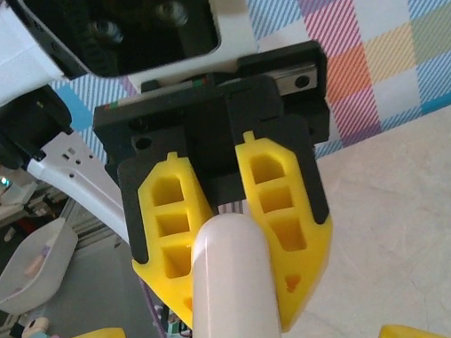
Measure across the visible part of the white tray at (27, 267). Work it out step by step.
Real span ≈ 24.5 cm
Opposite edges: (10, 313), (65, 220)
Span in the image = sqrt((65 - 10)^2 + (313 - 220)^2) = 108 px
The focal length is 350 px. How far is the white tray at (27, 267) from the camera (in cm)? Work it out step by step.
Depth = focal length * real span / span in the image = 350 * 24.5 / 108 = 79.4 cm
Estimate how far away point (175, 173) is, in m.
0.12
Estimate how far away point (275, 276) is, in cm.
11.0
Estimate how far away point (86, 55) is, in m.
0.10
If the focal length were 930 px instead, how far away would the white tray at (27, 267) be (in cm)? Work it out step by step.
Depth = focal length * real span / span in the image = 930 * 24.5 / 108 = 211.0 cm
